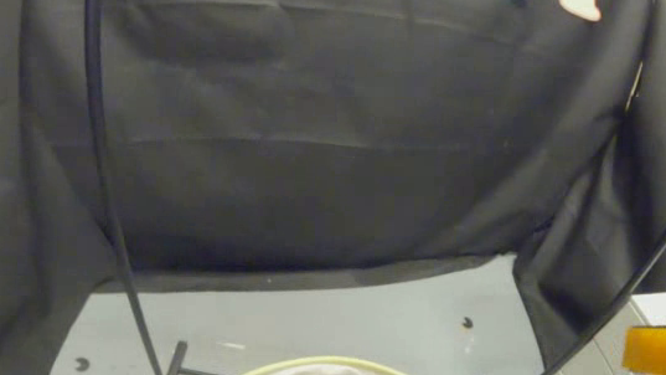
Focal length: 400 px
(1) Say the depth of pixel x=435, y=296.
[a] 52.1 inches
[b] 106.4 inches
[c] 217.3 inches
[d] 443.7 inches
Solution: [a] 52.1 inches
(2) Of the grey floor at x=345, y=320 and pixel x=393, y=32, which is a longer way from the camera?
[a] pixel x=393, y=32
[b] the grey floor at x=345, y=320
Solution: [b] the grey floor at x=345, y=320
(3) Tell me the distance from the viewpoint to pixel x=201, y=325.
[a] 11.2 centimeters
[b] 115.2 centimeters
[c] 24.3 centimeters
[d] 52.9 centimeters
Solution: [b] 115.2 centimeters
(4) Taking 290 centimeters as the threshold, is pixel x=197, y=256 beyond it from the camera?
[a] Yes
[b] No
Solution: [b] No
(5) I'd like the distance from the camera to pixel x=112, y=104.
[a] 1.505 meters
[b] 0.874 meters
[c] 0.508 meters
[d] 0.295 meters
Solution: [b] 0.874 meters
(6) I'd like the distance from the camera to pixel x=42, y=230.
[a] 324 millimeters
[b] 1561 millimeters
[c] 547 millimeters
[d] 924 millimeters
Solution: [d] 924 millimeters
